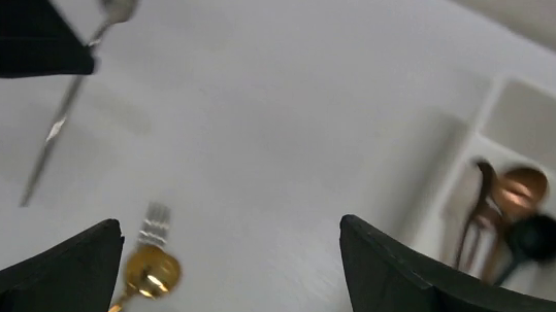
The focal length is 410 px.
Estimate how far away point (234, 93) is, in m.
0.469
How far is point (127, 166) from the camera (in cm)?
44.5
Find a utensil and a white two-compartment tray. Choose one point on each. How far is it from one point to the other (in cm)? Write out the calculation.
Utensil: at (536, 238), depth ~ 37.4 cm
White two-compartment tray: at (523, 124), depth ~ 39.0 cm
Difference in the image plane ~ 10.8 cm
Depth difference = 39.0 - 37.4 = 1.6 cm
Straight-line distance = sqrt(difference in the image plane**2 + depth difference**2) = sqrt(10.8**2 + 1.6**2) = 10.9 cm
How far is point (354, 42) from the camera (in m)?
0.484
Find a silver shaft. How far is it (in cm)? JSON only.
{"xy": [71, 94], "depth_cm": 47.7}
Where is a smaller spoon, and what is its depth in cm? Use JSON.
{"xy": [152, 269], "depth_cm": 39.7}
